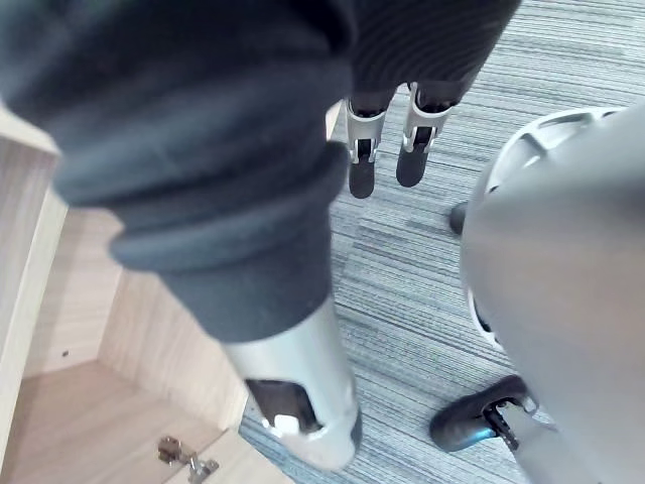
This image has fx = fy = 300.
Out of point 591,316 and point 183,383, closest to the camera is point 591,316.
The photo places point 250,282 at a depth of 5.1 cm.
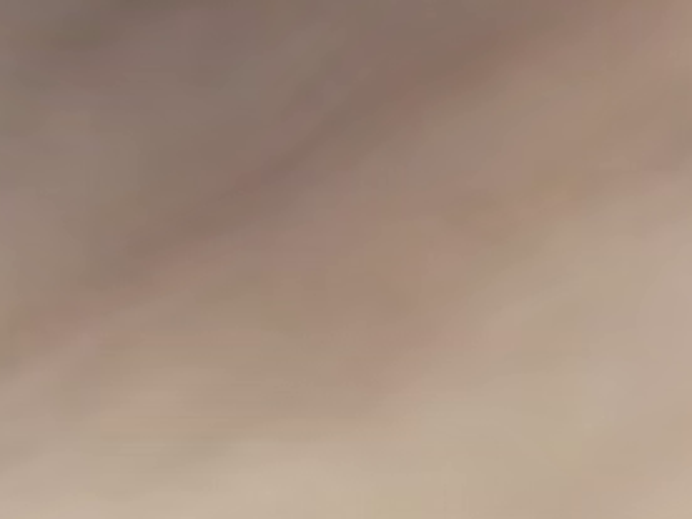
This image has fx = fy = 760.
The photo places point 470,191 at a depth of 2.5 cm.
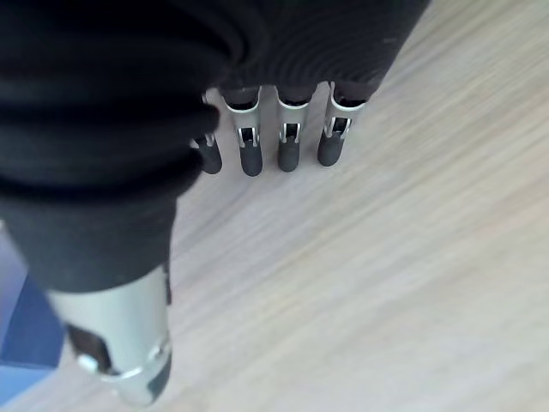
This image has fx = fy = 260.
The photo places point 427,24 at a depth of 15.0 cm.
